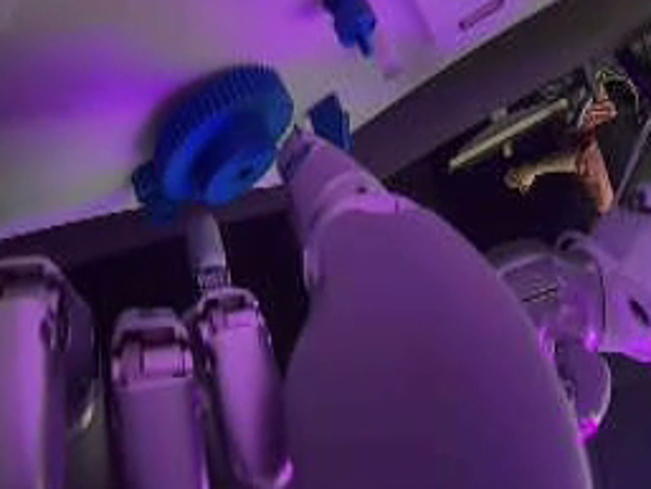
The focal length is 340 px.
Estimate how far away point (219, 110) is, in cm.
11.4
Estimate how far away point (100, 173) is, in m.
0.129
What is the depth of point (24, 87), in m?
0.066
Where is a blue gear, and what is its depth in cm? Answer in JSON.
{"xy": [216, 133], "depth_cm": 12.3}
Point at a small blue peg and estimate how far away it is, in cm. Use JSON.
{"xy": [345, 6], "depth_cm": 9.7}
